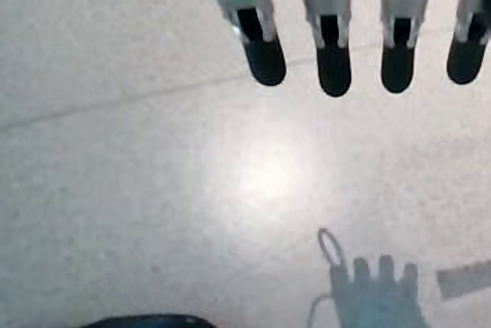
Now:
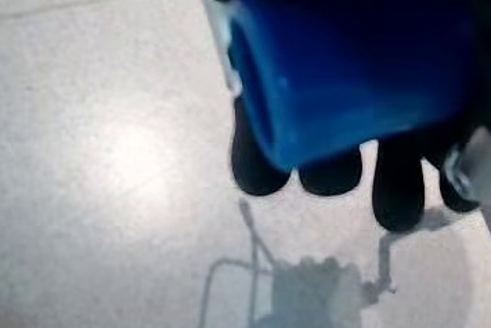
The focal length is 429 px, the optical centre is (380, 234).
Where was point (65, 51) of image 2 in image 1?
[301, 104]
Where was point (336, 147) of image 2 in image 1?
moved
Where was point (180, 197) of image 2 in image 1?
[379, 234]
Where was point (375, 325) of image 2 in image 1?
out of view
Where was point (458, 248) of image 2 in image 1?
out of view
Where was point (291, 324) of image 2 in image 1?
out of view
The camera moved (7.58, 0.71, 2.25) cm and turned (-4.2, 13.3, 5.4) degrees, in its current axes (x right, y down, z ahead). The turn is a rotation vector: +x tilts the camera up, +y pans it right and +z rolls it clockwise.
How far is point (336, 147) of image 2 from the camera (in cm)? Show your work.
In image 1: it moved, so can't triangulate
Depth ≈ 10.9 cm
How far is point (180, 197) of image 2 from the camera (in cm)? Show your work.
In image 1: (379, 234)
Lens distortion: small
With the camera's turn undone = (379, 234) rotated by (4.2, -13.3, -5.4) degrees = (276, 207)
Shift in x = 276 - 180 = 96 px
Pixels from centre = 276 - 380 = -104 px
Depth = (focal length · move right - pixels from centre · move ahead) / shift = (429 · 7.58 - (-104) · 2.25) / 96 = (3251.82 - (-234)) / 96 = 3485.82 / 96 = 36.3 cm
